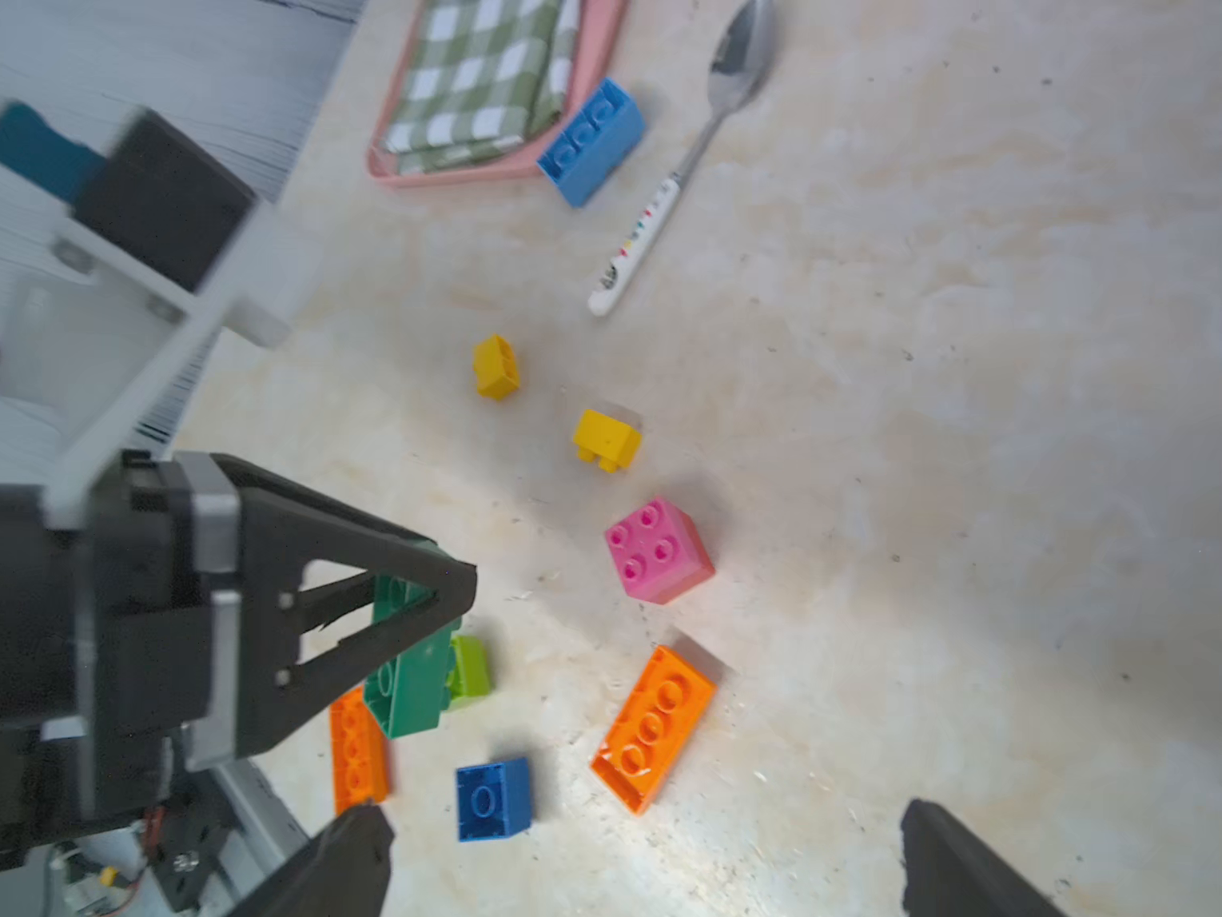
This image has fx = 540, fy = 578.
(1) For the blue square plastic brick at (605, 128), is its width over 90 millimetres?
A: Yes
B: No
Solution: B
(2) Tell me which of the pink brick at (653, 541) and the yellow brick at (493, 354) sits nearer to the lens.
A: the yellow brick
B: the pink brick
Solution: B
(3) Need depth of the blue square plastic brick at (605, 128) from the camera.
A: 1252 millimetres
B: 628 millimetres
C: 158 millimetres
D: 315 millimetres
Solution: D
